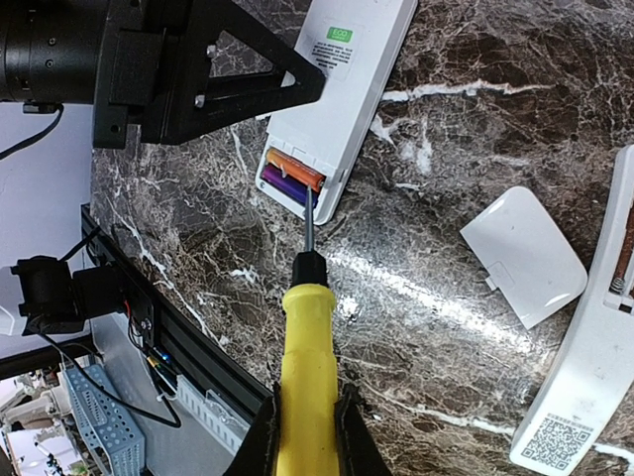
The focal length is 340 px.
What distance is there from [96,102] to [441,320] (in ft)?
0.578

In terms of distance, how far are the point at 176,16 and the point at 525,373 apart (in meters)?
0.214

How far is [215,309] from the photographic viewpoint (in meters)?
0.275

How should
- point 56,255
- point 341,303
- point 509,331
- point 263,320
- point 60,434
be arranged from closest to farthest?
point 509,331 → point 341,303 → point 263,320 → point 56,255 → point 60,434

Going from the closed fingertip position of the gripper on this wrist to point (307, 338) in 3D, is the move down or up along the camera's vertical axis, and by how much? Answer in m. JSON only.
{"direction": "up", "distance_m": 0.021}

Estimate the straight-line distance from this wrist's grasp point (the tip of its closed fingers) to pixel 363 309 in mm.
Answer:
97

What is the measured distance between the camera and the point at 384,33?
5.28 inches

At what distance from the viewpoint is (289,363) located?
0.320 feet

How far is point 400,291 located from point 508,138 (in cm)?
9.2

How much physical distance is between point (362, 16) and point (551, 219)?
12.5 centimetres

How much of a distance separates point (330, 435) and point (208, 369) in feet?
0.850

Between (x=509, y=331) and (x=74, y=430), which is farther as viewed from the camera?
(x=74, y=430)

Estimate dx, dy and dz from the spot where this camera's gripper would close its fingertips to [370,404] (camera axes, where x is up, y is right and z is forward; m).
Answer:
(-0.050, 0.039, 0.096)

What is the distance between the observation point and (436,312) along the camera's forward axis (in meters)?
0.159

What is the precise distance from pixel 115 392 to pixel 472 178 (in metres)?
0.674

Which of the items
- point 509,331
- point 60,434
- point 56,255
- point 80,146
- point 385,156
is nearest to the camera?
point 509,331

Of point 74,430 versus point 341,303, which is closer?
point 341,303

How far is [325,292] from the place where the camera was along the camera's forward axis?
11.6 centimetres

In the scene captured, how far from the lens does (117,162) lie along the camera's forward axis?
0.374 m

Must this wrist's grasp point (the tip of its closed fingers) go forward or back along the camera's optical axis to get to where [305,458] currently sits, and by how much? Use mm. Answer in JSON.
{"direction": "back", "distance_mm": 30}

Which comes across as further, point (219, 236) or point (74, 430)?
point (74, 430)

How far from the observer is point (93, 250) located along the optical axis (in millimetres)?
456

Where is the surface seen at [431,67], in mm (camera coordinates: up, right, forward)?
(81, 59, 141)

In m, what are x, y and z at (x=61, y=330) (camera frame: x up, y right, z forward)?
(-0.106, -0.285, 0.312)

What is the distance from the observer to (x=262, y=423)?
73 millimetres

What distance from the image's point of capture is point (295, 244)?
20.9 cm

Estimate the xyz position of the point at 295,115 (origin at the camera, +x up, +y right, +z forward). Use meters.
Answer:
(0.066, -0.006, 0.174)
